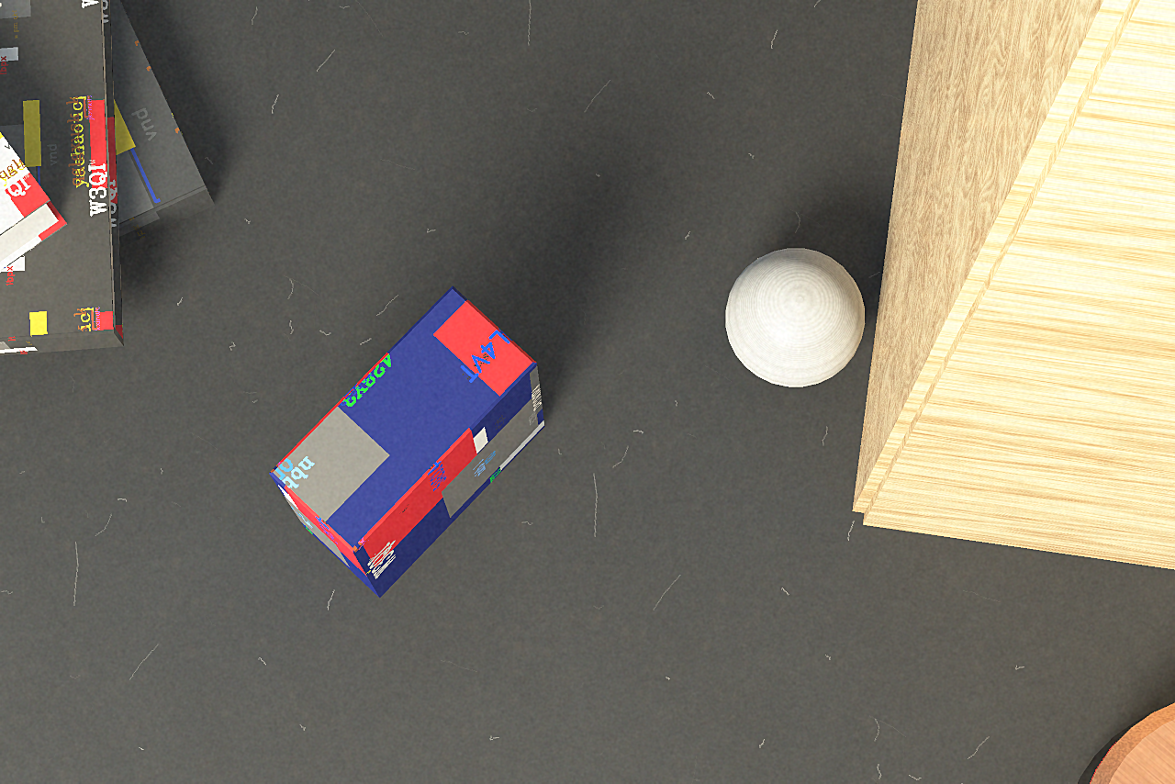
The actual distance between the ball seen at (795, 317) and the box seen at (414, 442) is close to 5 inches.
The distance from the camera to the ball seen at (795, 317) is 30 inches.
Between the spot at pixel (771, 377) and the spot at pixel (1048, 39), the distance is 13 inches.
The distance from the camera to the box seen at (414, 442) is 28 inches.
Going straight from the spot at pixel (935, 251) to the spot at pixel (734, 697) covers 8 inches.
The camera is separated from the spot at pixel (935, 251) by 24 inches.
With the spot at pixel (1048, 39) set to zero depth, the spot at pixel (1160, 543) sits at 12 inches.
